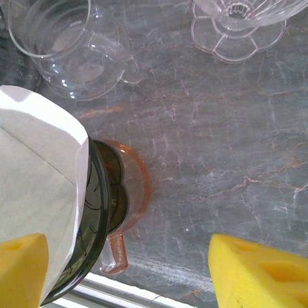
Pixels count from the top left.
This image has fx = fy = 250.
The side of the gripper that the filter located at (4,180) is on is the left.
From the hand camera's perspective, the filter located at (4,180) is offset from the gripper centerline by 0.006 meters up.
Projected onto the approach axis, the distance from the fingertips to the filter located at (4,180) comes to 0.036 meters.
